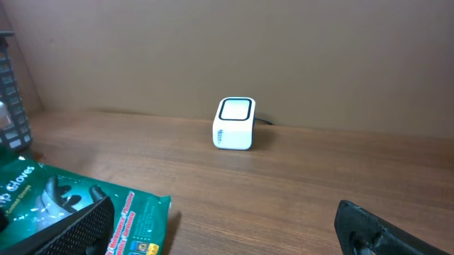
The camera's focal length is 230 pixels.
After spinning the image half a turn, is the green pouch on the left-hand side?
No.

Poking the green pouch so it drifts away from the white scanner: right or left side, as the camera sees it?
Right.

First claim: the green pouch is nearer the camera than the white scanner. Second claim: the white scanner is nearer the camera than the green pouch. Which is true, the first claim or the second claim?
The first claim.

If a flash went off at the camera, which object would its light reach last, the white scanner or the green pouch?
The white scanner.

